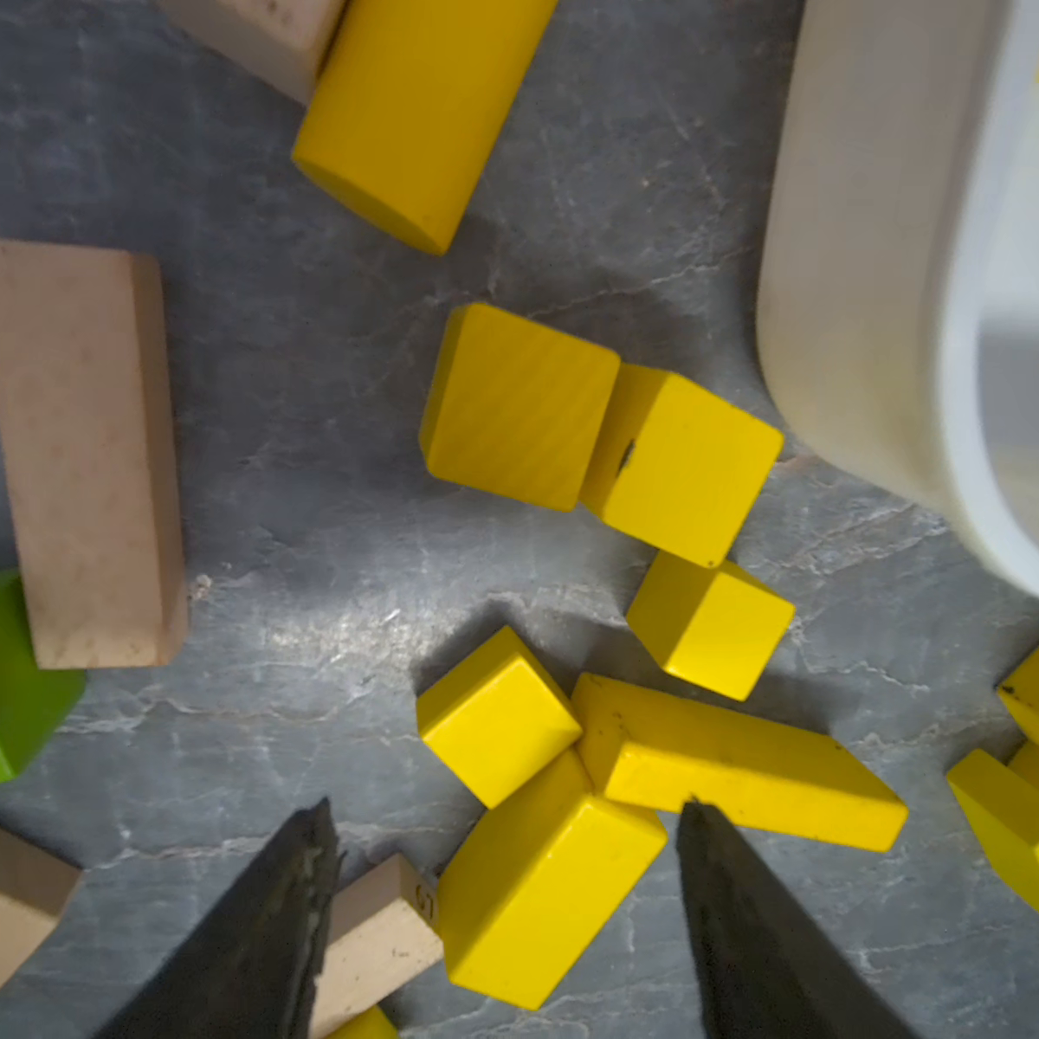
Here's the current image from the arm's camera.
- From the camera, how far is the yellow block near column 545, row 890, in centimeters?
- approx. 13.9 cm
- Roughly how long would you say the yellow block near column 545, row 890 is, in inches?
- approx. 2.2 in
